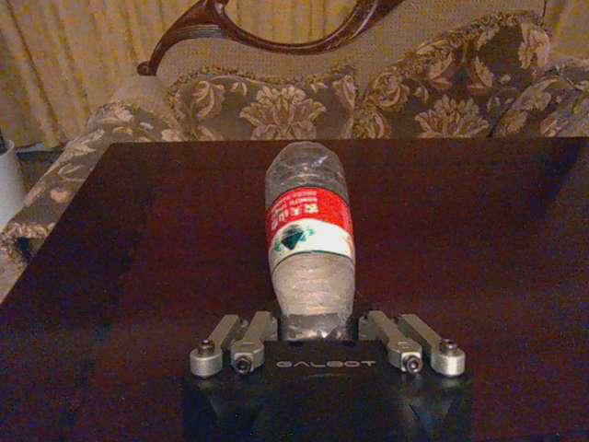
<question>Where along the depth axis is the point at [86, 57], counting from the camera? Round it. Say it as you would aloud.</question>
<answer>one hundred eighty-six centimetres</answer>
<question>What distance separates the point at [184, 310] from the camera? Round it. Say it as you would aloud.</question>
<answer>twenty-six centimetres</answer>
<question>Can you tell if the point at [547, 39] is more than 200 centimetres away from the camera? Yes or no?</question>
<answer>no</answer>
<question>Checking: how far is the point at [572, 19] from my camera right now? Round it. Say it as you would aloud.</question>
<answer>two hundred eight centimetres</answer>
